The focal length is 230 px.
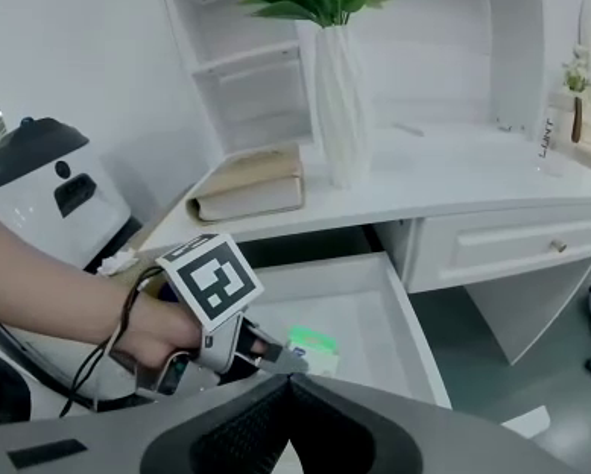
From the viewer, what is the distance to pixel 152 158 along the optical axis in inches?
32.01

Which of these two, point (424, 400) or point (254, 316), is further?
point (254, 316)

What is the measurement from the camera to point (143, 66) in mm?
626

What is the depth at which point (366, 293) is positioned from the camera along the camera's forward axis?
1.340 ft

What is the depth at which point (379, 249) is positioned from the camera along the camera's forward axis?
1.543 feet

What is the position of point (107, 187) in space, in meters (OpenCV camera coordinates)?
(-0.627, -0.178, 0.644)

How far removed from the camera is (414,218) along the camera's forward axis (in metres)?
0.269

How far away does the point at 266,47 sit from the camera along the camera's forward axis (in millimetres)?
445

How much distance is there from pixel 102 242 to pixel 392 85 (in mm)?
1045

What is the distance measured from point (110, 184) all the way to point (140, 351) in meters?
0.755

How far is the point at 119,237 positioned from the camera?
65.8cm

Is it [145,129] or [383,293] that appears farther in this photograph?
[145,129]

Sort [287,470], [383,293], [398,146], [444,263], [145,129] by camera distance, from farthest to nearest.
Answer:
1. [145,129]
2. [398,146]
3. [383,293]
4. [444,263]
5. [287,470]

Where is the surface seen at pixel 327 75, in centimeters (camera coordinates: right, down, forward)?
(3.8, -19.7, 25.1)

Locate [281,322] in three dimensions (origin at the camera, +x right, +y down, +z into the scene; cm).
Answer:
(-2.5, 15.3, 39.1)

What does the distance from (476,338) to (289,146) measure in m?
1.048

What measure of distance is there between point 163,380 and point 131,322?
0.058 metres

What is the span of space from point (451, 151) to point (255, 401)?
559mm

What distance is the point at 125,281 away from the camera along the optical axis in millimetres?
384

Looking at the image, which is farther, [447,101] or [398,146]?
[447,101]

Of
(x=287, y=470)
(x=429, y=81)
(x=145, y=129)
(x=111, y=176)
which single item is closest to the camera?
(x=287, y=470)

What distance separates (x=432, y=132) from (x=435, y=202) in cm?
47.0

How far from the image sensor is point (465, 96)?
0.662 meters
